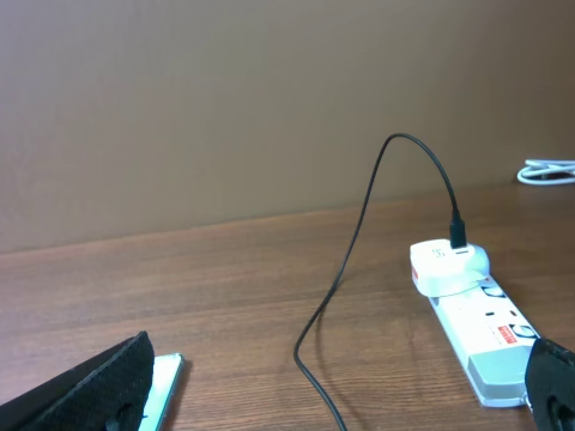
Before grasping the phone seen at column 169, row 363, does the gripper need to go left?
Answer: Yes
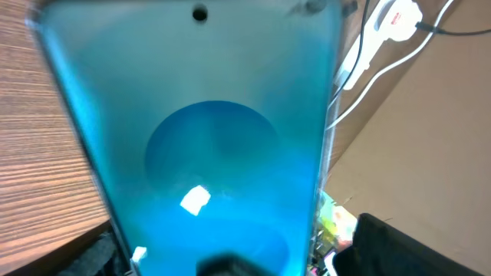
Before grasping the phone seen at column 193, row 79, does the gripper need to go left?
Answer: Yes
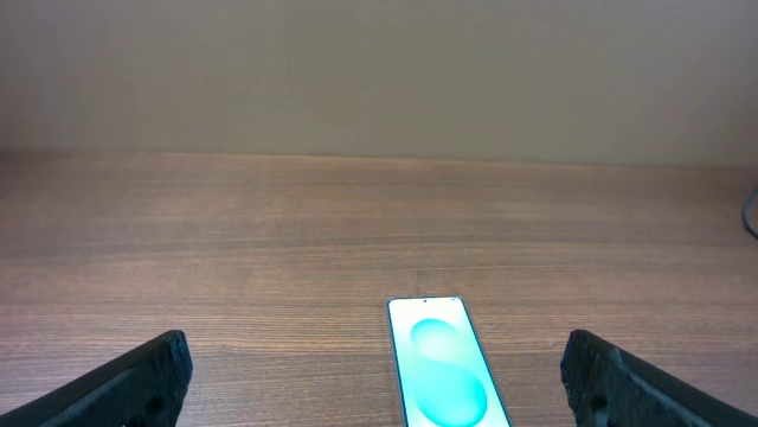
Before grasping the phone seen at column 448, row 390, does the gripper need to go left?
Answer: No
